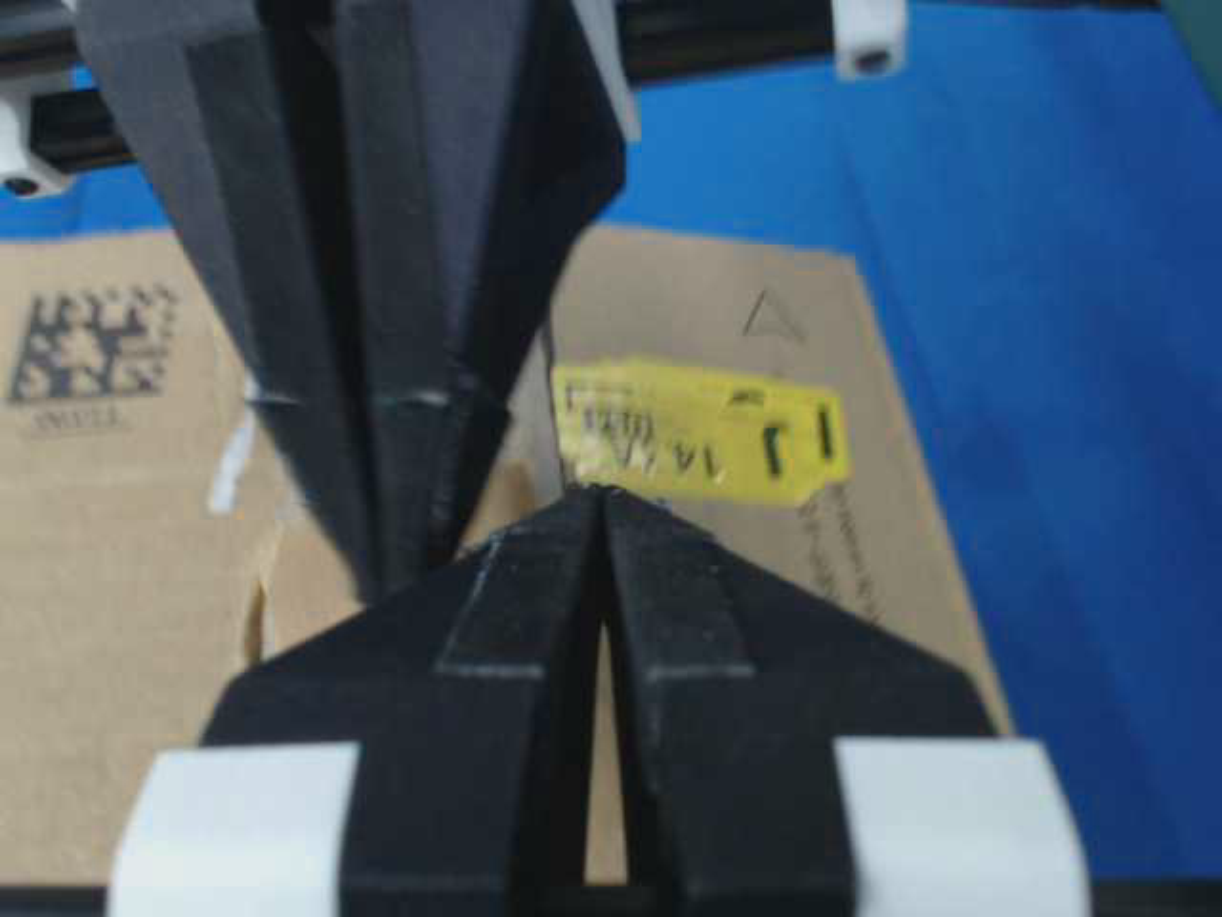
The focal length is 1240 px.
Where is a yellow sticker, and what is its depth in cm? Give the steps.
Pixel: (695, 438)
Endpoints: (557, 423), (848, 441)
Size in the image = √((848 − 557)² + (441 − 423)²) = 292 px
True size ≈ 6.1 cm
Distance = focal length × true size / size in the image = 1240 × 6.1 / 292 = 25.9 cm
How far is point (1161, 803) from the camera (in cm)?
32.3
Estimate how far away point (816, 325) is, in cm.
27.8
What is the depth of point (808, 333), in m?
0.276
